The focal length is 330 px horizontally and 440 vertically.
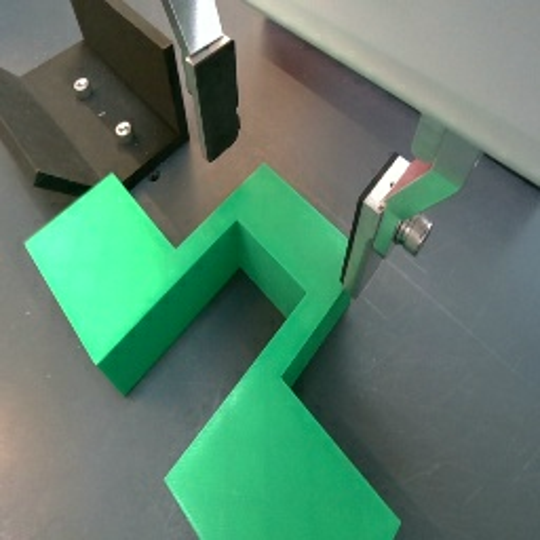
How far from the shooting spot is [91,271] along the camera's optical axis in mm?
136

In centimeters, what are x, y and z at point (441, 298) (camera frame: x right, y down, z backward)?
(8.9, 1.1, -16.4)

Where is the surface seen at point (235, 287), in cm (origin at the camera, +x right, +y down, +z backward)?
(-1.5, 0.7, -16.7)

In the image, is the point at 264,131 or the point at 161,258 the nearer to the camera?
the point at 161,258

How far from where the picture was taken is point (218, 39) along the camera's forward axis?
150mm

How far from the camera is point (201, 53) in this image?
14.6 centimetres

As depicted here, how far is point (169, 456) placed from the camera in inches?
5.29

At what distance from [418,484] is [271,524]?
0.067 m

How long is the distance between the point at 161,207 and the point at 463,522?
0.588ft

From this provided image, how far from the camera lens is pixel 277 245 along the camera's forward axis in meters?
0.141

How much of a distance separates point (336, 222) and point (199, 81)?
0.090 meters

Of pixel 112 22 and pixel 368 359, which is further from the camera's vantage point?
pixel 112 22

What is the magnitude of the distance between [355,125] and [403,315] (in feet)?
0.348

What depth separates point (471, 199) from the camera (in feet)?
0.627

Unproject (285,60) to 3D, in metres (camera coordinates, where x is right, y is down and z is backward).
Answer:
(0.016, -0.119, -0.249)

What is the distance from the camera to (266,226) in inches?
5.74

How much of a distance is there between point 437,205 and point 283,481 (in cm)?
14.9

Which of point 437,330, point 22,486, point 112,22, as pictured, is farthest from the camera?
point 112,22

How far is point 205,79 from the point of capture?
0.490ft

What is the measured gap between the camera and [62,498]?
0.128 metres

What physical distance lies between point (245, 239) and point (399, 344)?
8.1cm

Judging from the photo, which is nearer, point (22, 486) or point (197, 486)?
point (197, 486)

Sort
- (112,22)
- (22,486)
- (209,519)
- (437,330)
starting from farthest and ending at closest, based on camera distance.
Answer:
(112,22), (437,330), (22,486), (209,519)
